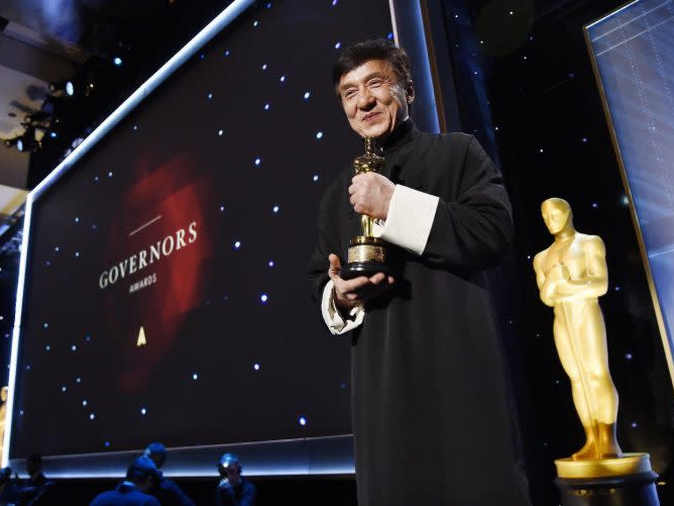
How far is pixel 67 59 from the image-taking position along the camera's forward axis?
568 centimetres

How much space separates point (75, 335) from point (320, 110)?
3.01 meters

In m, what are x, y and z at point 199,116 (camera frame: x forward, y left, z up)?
(3.96, 0.96, 0.95)

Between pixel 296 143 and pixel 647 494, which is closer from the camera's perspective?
pixel 647 494

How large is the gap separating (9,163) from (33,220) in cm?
163

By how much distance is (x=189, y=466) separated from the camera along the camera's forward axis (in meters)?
3.20

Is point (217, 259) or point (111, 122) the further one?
point (111, 122)

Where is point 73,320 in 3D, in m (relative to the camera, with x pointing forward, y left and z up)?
(4.73, 2.21, -0.57)

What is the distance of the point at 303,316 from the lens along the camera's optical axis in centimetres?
283

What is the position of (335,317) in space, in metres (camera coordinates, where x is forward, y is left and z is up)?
(1.08, 0.00, -0.12)

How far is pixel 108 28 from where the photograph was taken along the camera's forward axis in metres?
4.98

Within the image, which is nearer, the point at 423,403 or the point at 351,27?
the point at 423,403

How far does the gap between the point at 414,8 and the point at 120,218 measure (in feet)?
9.71

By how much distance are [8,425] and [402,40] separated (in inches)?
196

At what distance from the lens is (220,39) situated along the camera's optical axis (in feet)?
13.0

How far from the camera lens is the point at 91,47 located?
527 centimetres

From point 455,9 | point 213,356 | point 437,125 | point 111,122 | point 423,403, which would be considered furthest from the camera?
point 111,122

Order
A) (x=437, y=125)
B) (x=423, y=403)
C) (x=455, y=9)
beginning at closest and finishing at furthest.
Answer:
(x=423, y=403) → (x=437, y=125) → (x=455, y=9)

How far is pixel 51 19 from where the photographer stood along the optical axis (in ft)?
16.2

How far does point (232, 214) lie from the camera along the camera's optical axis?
11.2 feet

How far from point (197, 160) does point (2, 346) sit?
235 inches

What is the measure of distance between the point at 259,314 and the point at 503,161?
148cm

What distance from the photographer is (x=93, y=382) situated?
4279mm
